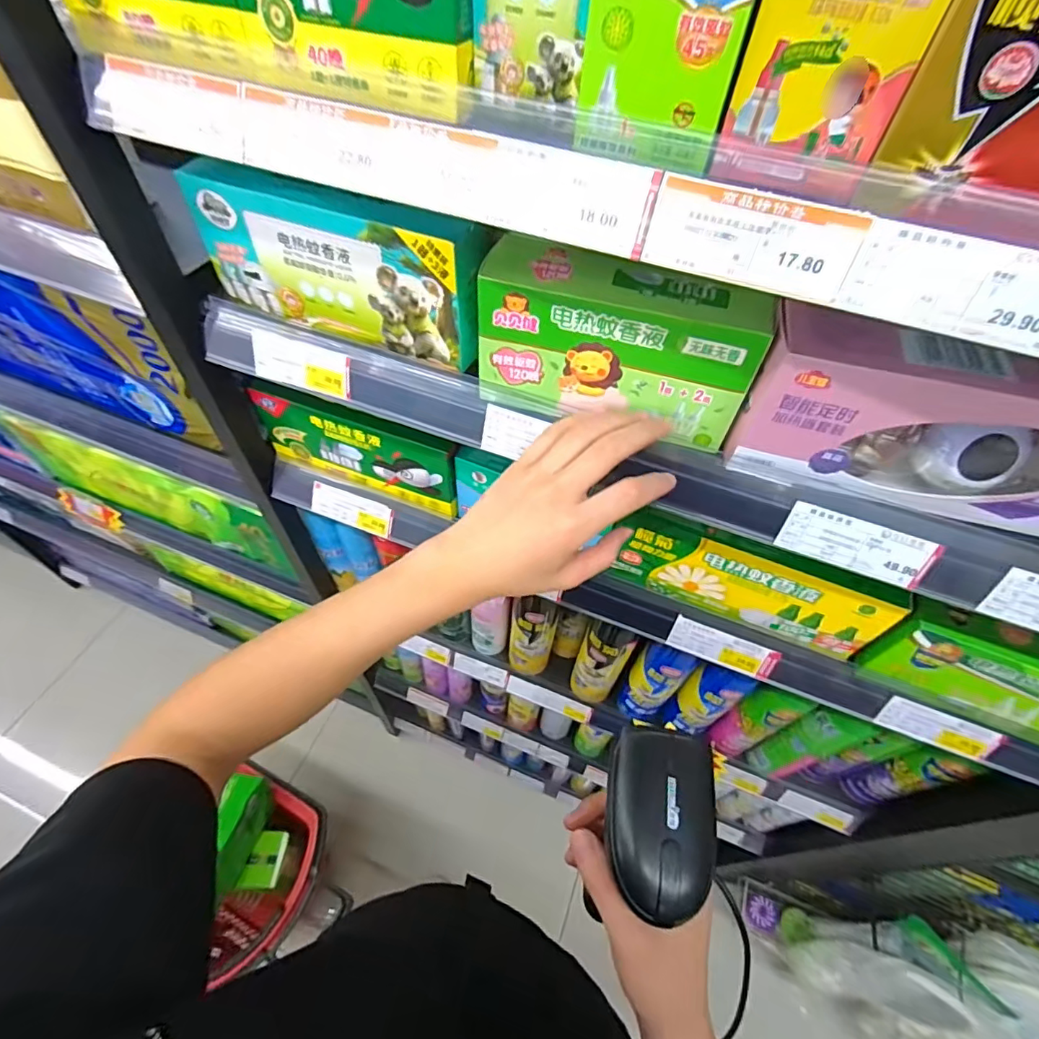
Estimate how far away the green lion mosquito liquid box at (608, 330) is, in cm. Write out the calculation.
Opposite edges: (477, 297), (762, 366)
Actual size: about 20.7 cm
Size in the image = sqrt((762 - 477)^2 + (366 - 297)^2) = 293 px
Focal length: about 530 px
Depth = focal length * actual size / size in the image = 530 * 20.7 / 293 = 37.4 cm
